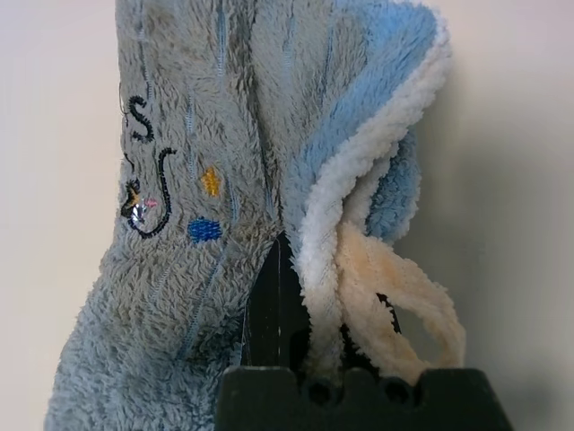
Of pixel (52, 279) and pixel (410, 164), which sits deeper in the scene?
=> pixel (52, 279)
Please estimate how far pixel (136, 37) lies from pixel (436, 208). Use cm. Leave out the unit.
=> 11.8
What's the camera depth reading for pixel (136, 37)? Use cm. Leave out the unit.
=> 12.1
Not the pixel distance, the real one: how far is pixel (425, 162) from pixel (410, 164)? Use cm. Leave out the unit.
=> 1.8
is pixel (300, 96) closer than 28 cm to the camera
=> yes
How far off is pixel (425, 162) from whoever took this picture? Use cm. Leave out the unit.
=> 12.0
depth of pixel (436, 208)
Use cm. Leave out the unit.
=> 11.7
